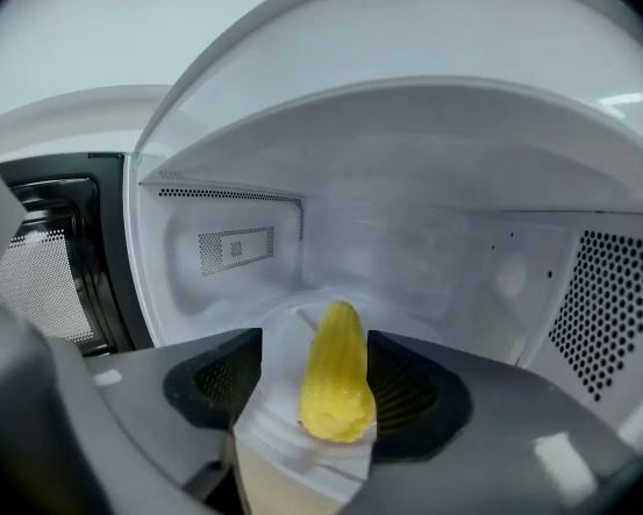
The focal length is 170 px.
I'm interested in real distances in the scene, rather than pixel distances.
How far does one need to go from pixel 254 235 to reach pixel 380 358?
0.831 ft

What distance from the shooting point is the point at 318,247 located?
13.58 inches

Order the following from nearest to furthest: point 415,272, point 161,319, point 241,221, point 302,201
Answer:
point 161,319, point 241,221, point 415,272, point 302,201

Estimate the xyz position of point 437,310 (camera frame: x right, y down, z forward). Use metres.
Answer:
(0.184, 0.086, 0.247)

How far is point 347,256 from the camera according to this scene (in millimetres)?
327

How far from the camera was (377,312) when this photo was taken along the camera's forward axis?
27.2 centimetres

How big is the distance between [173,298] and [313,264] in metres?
0.25

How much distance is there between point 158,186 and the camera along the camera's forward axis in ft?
0.36

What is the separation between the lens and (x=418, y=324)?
24.0 centimetres

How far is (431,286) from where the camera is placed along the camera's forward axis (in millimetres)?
254

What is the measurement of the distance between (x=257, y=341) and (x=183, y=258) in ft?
0.49

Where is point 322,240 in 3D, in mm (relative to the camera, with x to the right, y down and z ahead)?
(2, -34, 337)

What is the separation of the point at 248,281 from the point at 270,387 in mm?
171

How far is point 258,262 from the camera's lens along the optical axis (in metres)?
0.29

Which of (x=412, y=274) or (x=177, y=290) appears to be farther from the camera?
(x=412, y=274)

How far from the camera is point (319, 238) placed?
339mm

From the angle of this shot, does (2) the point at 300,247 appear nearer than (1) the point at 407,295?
No

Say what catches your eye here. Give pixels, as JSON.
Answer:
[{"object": "yellow corn cob", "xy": [337, 376]}, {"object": "glass turntable", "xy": [274, 345]}]
